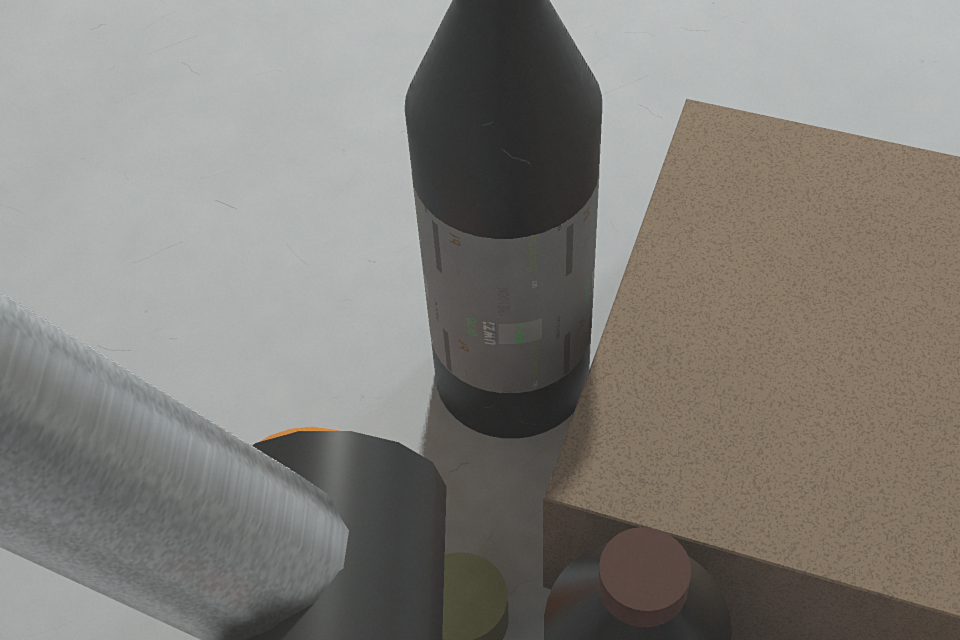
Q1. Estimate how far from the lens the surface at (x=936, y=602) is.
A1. About 0.504 metres.

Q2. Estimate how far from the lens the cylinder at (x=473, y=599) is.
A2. About 0.575 metres.

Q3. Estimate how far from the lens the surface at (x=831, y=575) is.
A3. About 0.512 metres.

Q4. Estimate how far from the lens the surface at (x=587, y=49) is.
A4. About 0.804 metres.

